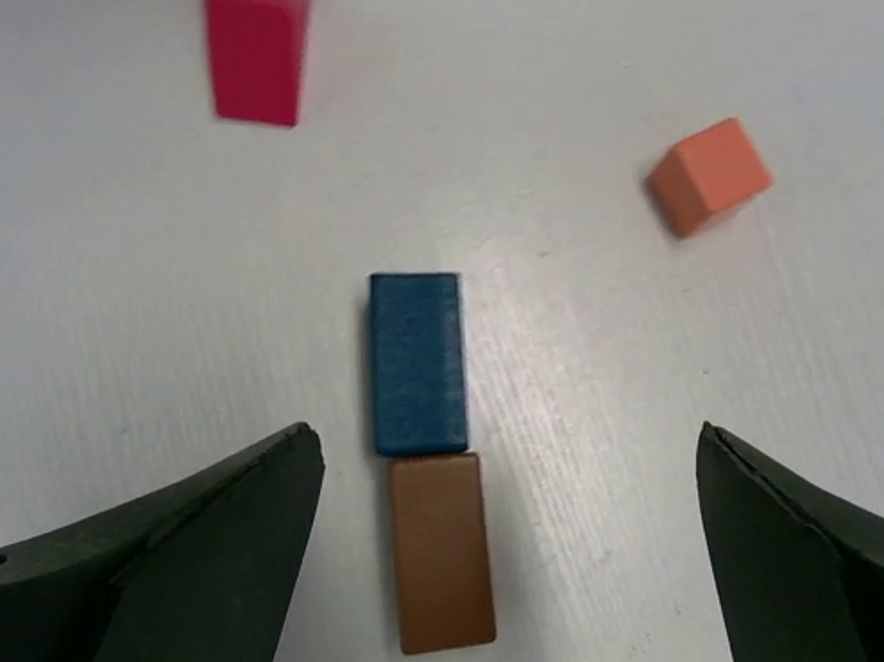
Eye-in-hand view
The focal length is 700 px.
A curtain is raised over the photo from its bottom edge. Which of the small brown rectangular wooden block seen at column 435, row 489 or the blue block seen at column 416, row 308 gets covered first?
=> the small brown rectangular wooden block
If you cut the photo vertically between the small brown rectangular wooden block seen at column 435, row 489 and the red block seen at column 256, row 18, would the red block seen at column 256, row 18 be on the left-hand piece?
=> yes
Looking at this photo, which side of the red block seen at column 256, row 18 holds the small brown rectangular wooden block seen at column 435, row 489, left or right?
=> right
